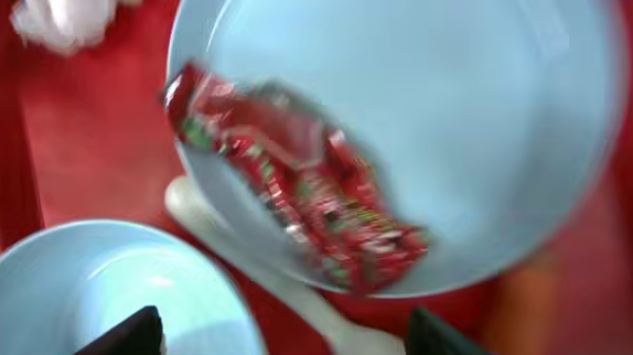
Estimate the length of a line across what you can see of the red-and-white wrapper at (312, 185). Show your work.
True size: about 14.1 cm
Edges: (185, 63), (405, 274)
Size in the image = sqrt((405 - 185)^2 + (274 - 63)^2) = 305 px
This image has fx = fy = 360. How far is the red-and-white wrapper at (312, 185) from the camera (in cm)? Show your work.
Distance from the camera = focal length * true size / size in the image = 360 * 14.1 / 305 = 16.6 cm
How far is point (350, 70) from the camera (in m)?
0.183
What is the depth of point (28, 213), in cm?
18.4
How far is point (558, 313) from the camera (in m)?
0.176
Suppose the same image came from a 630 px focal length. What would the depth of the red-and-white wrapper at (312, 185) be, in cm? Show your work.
Distance from the camera = focal length * true size / size in the image = 630 * 14.1 / 305 = 29.1 cm
